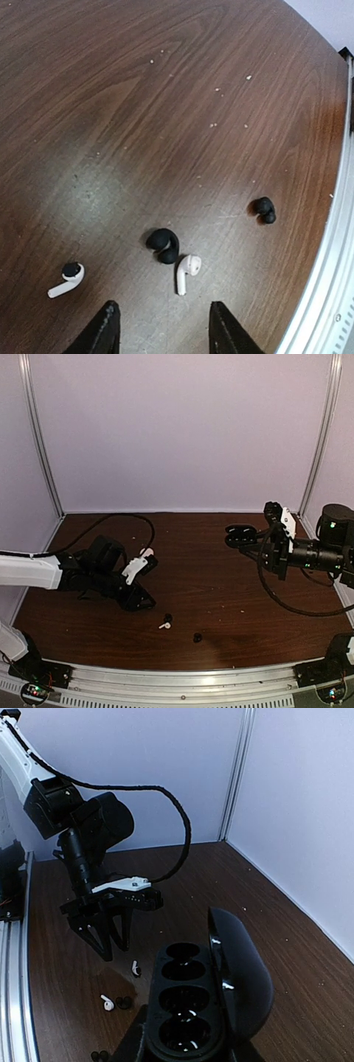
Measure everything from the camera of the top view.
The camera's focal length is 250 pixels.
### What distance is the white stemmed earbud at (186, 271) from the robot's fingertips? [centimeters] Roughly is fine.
9 centimeters

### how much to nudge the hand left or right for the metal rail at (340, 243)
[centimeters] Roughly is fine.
right: 23 centimeters

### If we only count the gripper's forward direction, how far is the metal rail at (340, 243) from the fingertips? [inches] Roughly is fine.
6 inches

